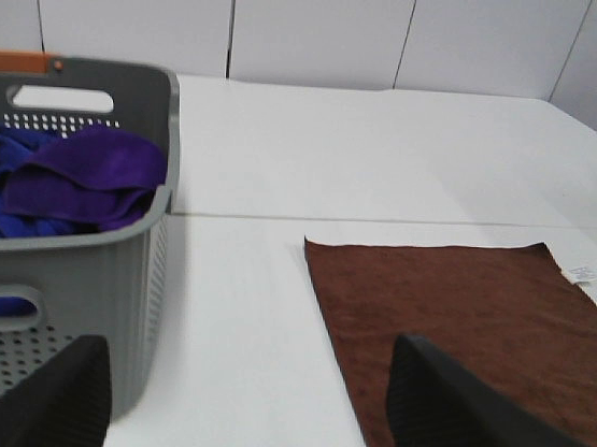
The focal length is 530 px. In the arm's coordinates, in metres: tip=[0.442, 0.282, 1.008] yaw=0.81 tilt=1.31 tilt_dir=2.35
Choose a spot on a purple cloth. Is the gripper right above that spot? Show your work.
Purple cloth: at (98, 176)
Going straight down, the gripper lands: below the image
Error right in the image ≈ -0.125 m
Error up in the image ≈ 0.385 m
Image right, in the arm's axes = (cos(yaw), sin(yaw)) = (cos(0.81), sin(0.81)) = (0.689, 0.724)
Image up, in the arm's axes = (-sin(yaw), cos(yaw)) = (-0.724, 0.689)
Move = error right * image right + error up * image up = -0.125 * (0.689, 0.724) + 0.385 * (-0.724, 0.689) = (-0.365, 0.175) m
Target = tip + move = (0.442, 0.282) + (-0.365, 0.175) = (0.077, 0.457) m
Distance to move = sqrt((-0.365)^2 + 0.175^2) = 0.405 m
Lined up (within 0.02 m)? 0.405 >= 0.02, so no
